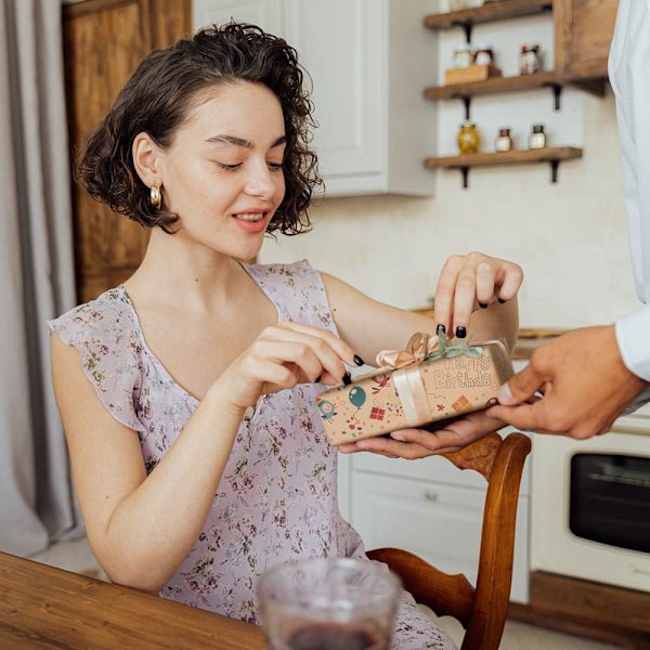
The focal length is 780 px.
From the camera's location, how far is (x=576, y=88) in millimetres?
2332

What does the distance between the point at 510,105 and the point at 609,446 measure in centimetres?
121

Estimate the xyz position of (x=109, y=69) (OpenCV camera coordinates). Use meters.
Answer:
(-0.91, -1.08, 3.29)

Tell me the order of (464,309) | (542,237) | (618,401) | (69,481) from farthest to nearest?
1. (69,481)
2. (542,237)
3. (464,309)
4. (618,401)

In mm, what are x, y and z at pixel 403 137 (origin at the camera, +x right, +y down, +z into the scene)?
(266, -636, 2625)

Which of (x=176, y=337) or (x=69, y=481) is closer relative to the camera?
(x=176, y=337)

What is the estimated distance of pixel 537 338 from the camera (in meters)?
2.44

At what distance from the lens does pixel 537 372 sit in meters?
0.87

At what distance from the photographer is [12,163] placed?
117 inches

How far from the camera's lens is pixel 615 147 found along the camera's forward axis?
2.47 meters

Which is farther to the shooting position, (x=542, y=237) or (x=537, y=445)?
(x=542, y=237)

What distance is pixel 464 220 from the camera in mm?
2770

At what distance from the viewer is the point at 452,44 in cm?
273

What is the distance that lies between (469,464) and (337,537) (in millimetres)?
260

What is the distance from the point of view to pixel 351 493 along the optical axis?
2.58 m

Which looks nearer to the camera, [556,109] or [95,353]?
[95,353]

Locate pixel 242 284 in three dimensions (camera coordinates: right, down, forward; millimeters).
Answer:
(-148, -72, 1383)

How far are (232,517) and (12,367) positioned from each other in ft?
7.00

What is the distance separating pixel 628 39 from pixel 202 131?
0.62m

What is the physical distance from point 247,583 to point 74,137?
2753mm

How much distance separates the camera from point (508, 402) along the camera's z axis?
0.91 meters

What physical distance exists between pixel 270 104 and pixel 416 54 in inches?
61.6

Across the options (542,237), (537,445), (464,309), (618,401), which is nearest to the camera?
(618,401)
